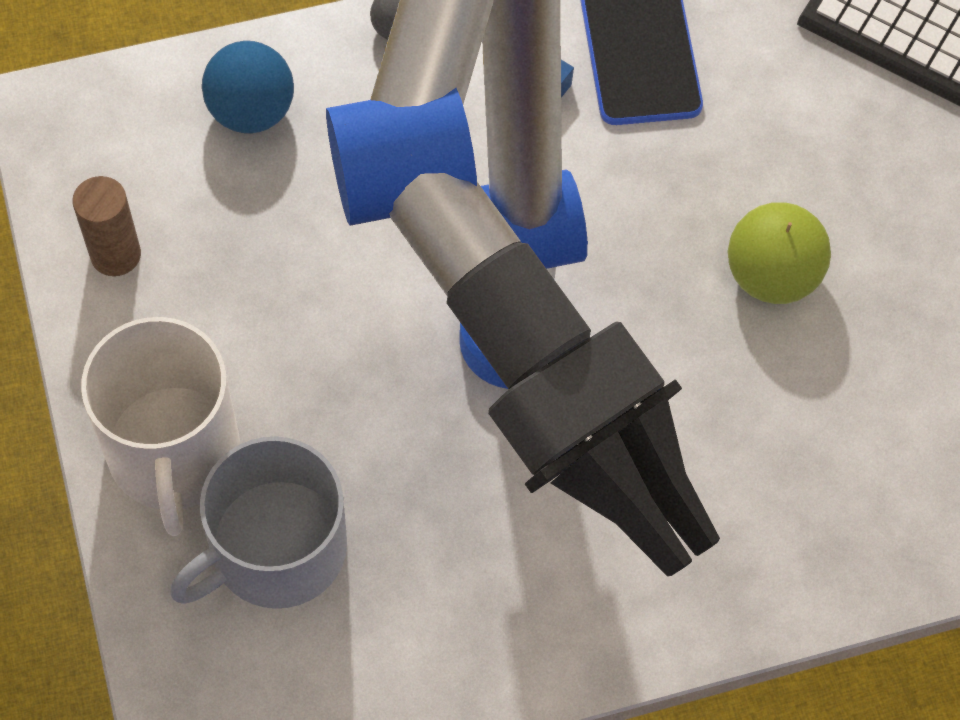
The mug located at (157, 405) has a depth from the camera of 1.3 meters.
